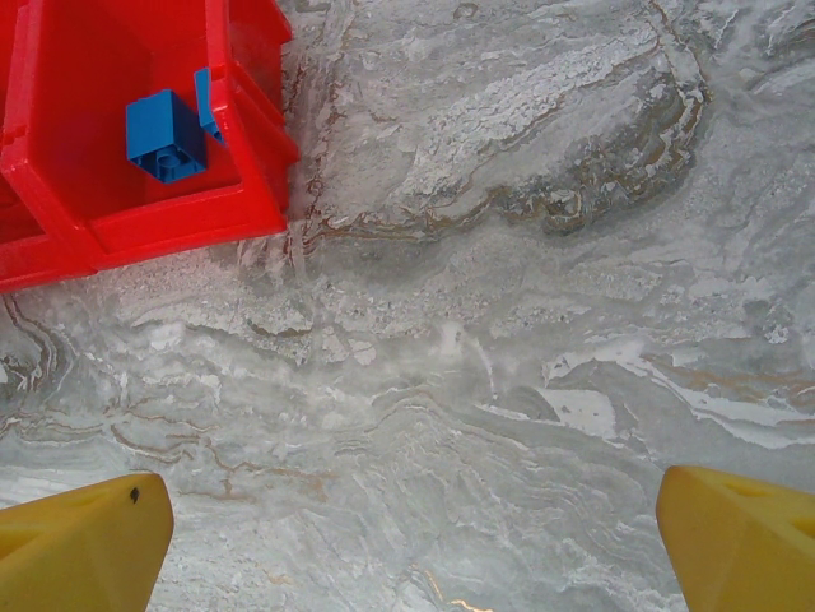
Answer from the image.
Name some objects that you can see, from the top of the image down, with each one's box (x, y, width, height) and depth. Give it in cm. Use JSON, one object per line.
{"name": "red plastic bin", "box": [0, 0, 298, 269], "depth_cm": 28.0}
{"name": "red plastic bin", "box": [0, 0, 90, 292], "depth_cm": 27.8}
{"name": "blue plastic block", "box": [194, 68, 31, 76], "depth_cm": 28.3}
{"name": "blue plastic block", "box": [126, 89, 82, 95], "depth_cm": 28.1}

